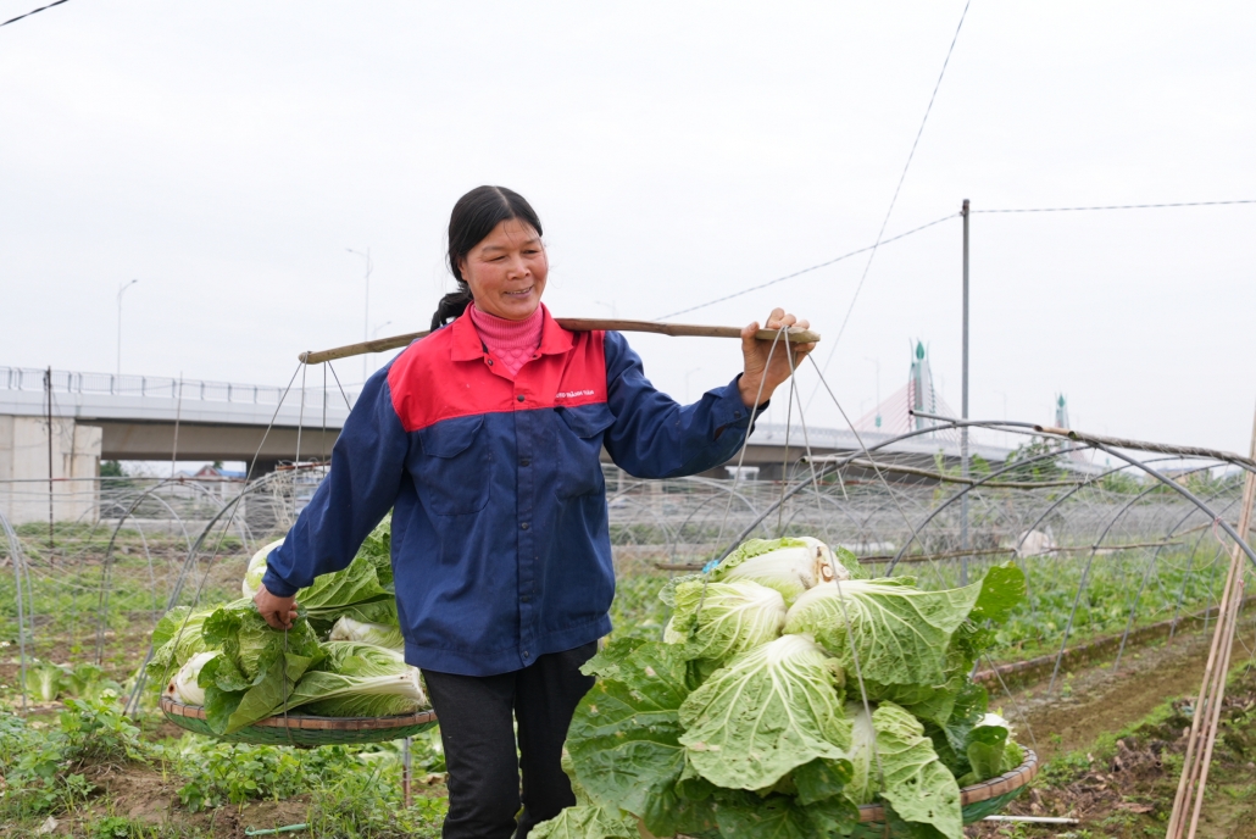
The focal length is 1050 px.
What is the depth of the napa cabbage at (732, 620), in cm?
236.5
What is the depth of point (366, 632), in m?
3.711
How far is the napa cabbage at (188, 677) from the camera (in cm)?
342.6
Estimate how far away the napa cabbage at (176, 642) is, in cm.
364.8
